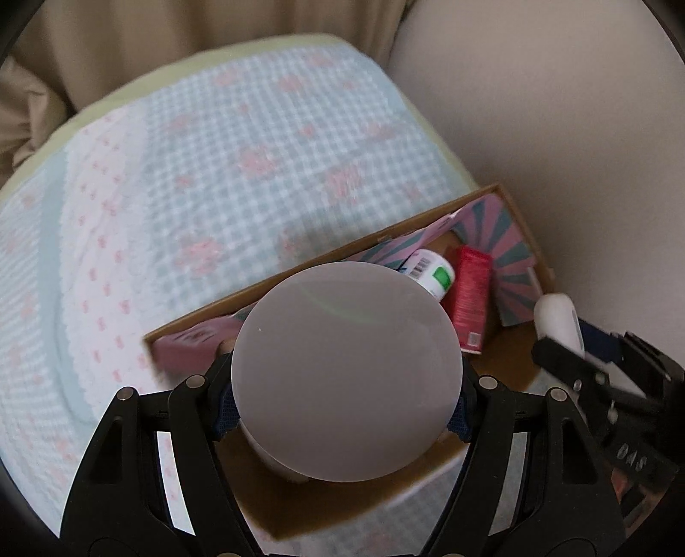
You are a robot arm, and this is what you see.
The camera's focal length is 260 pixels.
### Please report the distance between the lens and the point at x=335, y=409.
7.1 cm

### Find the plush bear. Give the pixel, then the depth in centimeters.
I can't find the plush bear in this picture.

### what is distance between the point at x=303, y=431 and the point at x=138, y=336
24.3 cm

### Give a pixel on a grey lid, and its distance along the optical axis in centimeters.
x=347, y=371, 7.5 cm

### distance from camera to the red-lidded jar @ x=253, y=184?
I can't spot any red-lidded jar.

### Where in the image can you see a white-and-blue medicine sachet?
I don't see the white-and-blue medicine sachet anywhere in the frame.

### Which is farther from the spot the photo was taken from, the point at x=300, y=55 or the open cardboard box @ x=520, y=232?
The point at x=300, y=55

